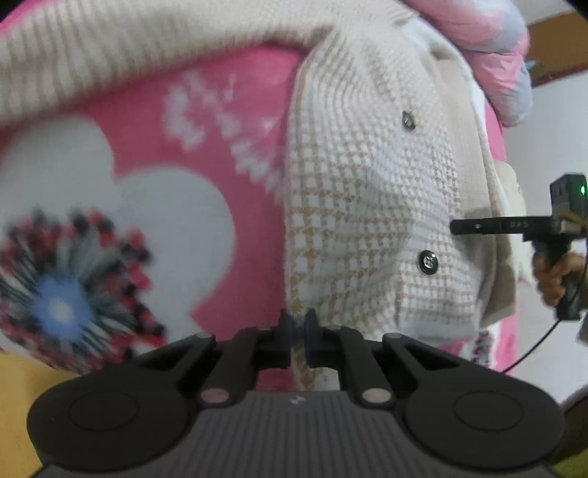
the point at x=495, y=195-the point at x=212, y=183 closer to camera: The point at x=212, y=183
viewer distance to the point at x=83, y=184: 14.5 centimeters
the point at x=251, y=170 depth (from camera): 20.4 centimeters
